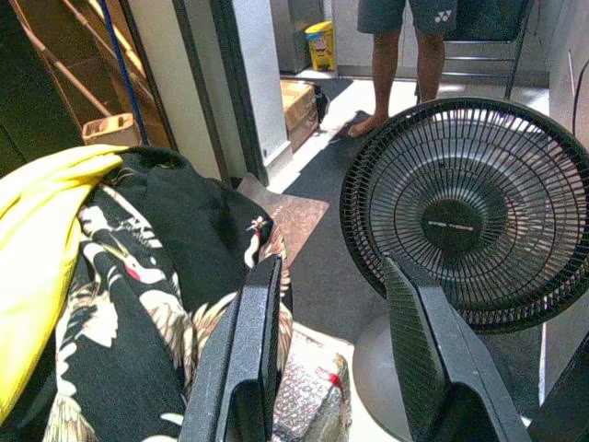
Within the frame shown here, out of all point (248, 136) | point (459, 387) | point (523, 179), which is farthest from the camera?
point (248, 136)

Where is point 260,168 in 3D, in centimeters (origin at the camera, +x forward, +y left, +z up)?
(154.7, 14.1, 20.1)

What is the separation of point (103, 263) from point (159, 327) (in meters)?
0.064

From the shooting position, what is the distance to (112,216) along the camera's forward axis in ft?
0.977

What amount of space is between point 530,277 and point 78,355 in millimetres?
524

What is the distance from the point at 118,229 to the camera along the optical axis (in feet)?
0.954

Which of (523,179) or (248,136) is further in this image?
(248,136)

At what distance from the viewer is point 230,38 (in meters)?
1.250

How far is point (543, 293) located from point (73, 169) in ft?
1.839

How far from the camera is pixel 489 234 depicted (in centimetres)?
50.7

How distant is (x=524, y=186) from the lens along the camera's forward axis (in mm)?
477

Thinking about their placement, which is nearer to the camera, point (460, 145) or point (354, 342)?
point (460, 145)

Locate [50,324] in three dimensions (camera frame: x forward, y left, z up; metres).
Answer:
(0.232, 0.153, -0.067)

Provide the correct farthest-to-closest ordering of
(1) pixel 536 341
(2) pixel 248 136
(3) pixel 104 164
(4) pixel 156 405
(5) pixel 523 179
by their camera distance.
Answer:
(2) pixel 248 136
(1) pixel 536 341
(5) pixel 523 179
(3) pixel 104 164
(4) pixel 156 405

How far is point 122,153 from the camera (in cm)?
35.1

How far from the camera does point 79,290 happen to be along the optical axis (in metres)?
0.246

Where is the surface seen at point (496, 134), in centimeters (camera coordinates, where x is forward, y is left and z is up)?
(47.5, -25.7, 10.4)

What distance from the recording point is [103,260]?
10.41 inches

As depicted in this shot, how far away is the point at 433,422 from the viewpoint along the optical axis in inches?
2.95

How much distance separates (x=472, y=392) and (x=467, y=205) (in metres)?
0.486

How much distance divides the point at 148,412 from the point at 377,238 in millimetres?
432

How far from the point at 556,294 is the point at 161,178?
0.500m

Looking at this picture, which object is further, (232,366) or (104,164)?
(104,164)
